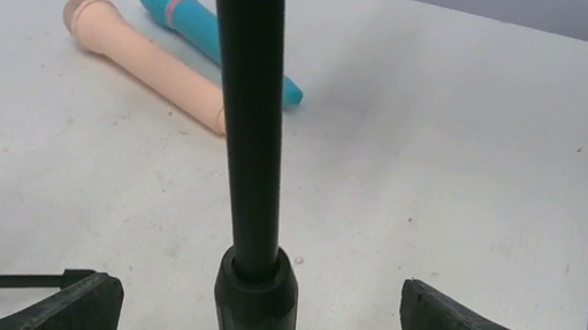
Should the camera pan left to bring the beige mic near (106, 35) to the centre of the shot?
Yes.
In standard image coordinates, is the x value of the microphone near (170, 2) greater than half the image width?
No.
